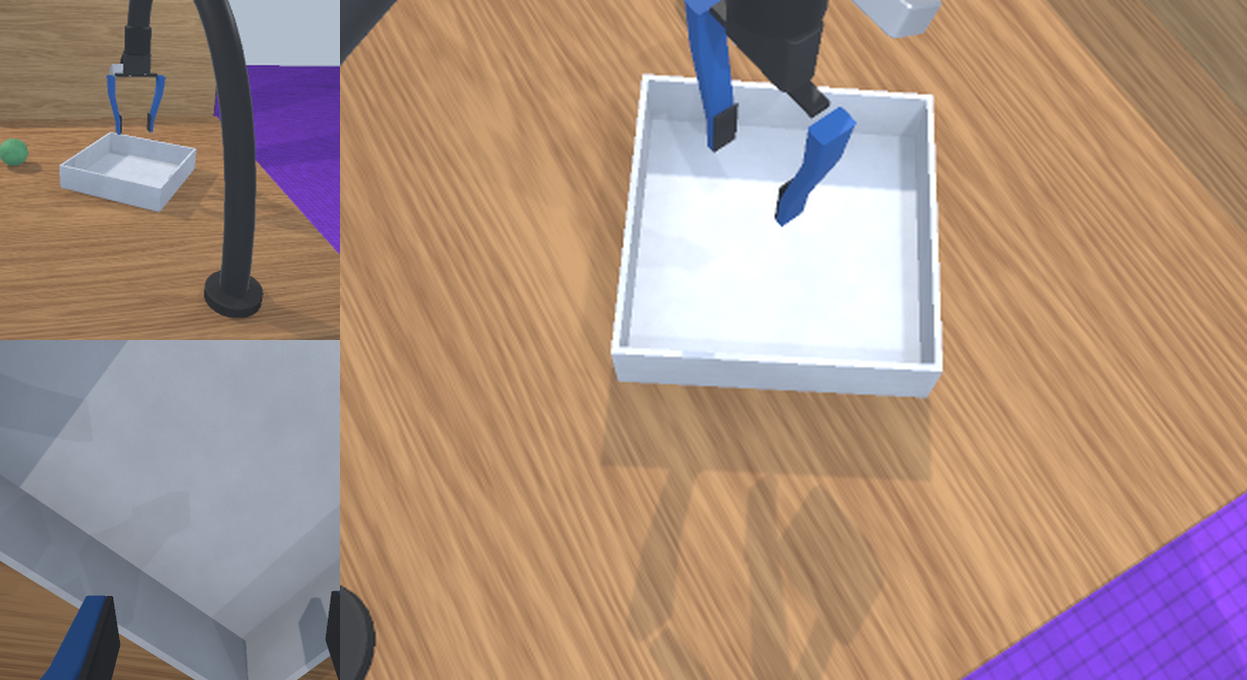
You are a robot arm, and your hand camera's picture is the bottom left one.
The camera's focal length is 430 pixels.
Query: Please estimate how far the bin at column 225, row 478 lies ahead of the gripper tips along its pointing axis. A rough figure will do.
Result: approx. 12 cm
